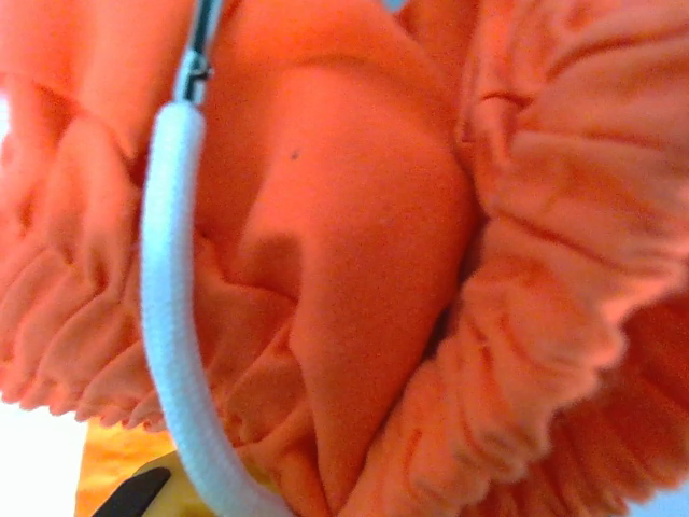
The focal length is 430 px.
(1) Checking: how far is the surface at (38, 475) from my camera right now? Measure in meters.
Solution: 0.241
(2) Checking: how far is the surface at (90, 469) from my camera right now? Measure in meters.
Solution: 0.245
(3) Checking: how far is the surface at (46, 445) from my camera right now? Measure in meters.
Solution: 0.242
